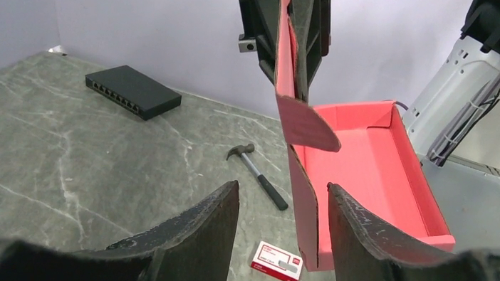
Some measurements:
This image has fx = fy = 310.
Can you tell whether the box at (276, 262) is broader than 80 mm? Return a boolean. -> False
Of the cardboard at (370, 163) and the box at (276, 262), which lies nearer to the camera? -> cardboard
What's the distance between the cardboard at (370, 163) and the box at (276, 262), in mm? No need to be exact. Digits only. -> 258
